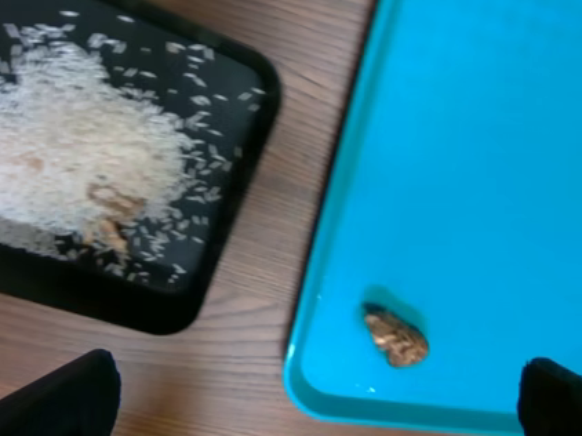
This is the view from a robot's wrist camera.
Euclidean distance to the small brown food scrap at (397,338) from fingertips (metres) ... 0.243
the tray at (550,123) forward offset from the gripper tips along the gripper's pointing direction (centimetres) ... 24.7
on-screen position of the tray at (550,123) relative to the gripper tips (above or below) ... above
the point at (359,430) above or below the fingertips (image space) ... below
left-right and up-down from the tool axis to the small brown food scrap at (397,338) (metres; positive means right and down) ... (0.056, 0.151)
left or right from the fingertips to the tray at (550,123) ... right
